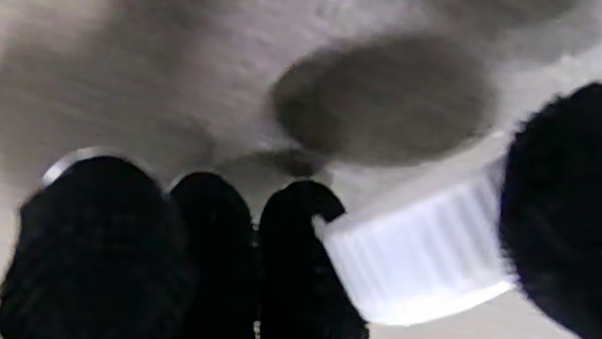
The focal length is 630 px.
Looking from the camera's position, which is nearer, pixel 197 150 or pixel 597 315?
pixel 597 315

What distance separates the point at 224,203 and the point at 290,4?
3.3cm

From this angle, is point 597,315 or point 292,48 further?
point 292,48

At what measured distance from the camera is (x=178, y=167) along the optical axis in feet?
0.375

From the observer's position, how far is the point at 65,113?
98mm

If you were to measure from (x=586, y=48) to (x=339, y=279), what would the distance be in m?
0.046

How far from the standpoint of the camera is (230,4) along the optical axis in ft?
0.273

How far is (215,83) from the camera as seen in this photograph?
0.096m

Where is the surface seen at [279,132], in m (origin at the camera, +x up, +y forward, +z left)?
(0.006, 0.109, 0.004)

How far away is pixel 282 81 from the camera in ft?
0.321

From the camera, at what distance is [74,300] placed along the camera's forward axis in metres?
0.061

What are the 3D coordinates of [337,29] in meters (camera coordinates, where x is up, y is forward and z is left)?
(0.018, 0.090, -0.004)

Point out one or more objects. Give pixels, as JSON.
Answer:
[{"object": "white cap", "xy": [418, 251]}]

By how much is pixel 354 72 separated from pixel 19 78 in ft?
0.161

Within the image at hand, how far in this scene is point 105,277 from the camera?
0.062 metres

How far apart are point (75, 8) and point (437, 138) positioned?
0.063 metres

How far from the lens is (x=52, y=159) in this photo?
0.108m
